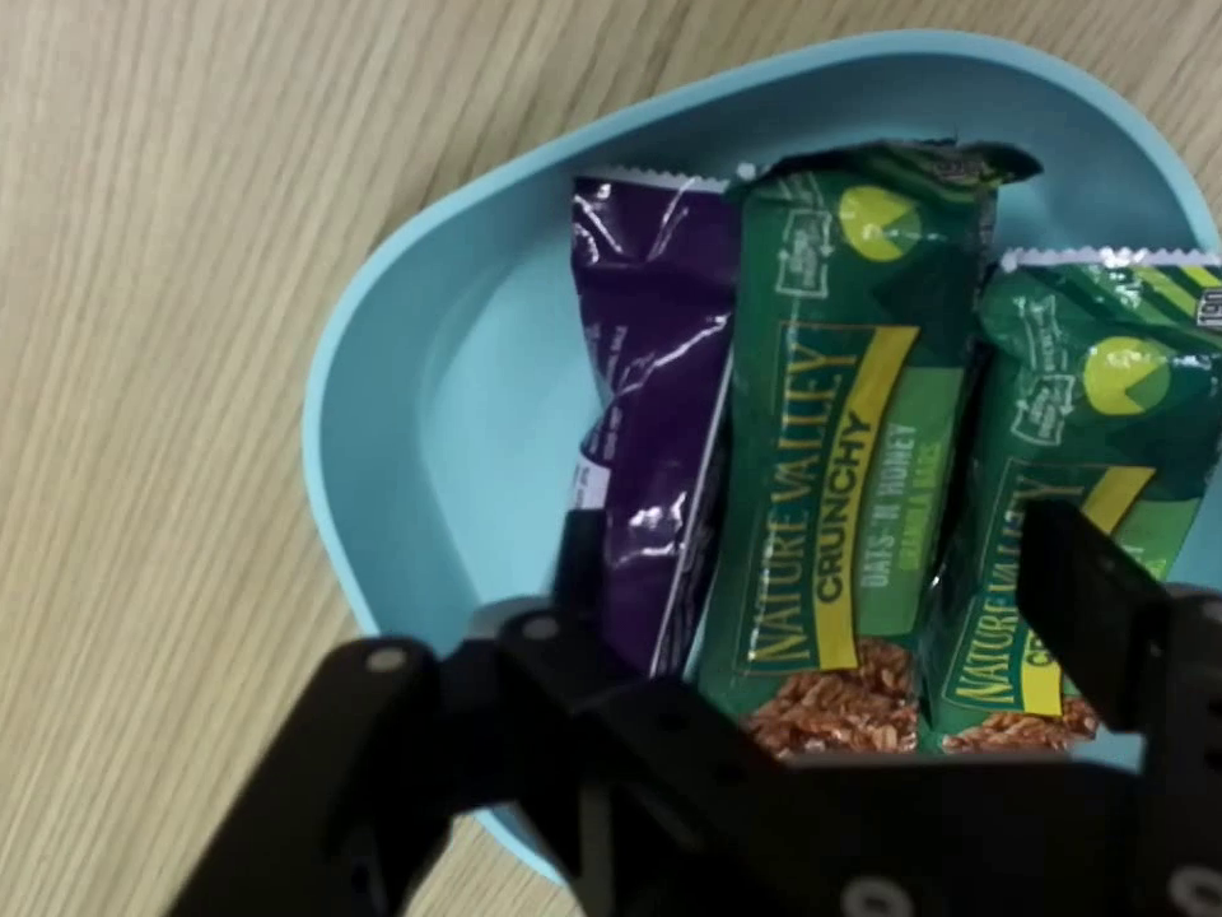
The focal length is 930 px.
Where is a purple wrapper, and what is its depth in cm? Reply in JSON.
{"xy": [654, 382], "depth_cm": 17.5}
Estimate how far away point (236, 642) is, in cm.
24.6
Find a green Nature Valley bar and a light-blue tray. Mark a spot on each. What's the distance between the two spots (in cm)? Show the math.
Green Nature Valley bar: at (826, 483), depth: about 16.6 cm
Light-blue tray: at (460, 382), depth: about 21.4 cm
Gap across the image: about 7.8 cm
Depth gap = 21.4 - 16.6 = 4.8 cm
Distance = sqrt(gap across the image^2 + depth gap^2) = sqrt(7.8^2 + 4.8^2) = 9.2 cm
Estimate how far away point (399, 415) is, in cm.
21.1
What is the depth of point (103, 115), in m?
0.200
